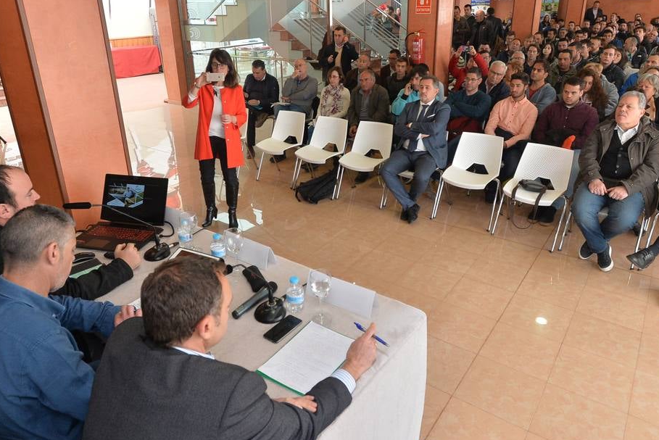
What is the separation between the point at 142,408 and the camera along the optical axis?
4.37 ft

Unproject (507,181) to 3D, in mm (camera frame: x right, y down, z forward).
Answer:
(1919, -419, 5340)

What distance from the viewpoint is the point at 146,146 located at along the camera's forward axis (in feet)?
26.5

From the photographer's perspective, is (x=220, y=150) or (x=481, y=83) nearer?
(x=220, y=150)

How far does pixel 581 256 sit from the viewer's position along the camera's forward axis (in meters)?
4.44

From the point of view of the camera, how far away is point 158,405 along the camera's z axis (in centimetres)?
132

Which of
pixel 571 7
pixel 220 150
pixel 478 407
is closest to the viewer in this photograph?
pixel 478 407

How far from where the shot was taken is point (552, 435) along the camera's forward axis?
8.89 feet

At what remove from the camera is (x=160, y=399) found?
1324 mm

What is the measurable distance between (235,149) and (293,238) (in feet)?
3.39

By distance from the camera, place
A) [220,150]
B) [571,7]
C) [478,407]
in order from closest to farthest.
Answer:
1. [478,407]
2. [220,150]
3. [571,7]

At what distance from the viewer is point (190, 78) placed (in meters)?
11.4

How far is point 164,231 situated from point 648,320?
343 centimetres

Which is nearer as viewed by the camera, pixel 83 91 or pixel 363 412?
pixel 363 412

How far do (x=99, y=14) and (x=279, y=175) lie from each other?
11.3 feet

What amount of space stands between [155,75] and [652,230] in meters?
14.7

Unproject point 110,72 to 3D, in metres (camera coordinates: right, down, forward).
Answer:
(-1.65, -1.11, 3.72)

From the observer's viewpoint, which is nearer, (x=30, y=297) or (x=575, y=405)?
(x=30, y=297)

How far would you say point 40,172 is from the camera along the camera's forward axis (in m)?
3.71

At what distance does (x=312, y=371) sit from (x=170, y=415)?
743 mm

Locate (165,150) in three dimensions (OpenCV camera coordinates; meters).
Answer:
(-2.57, -1.10, 7.82)

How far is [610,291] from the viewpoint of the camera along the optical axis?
3.97m

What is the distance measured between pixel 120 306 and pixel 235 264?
1.97 ft
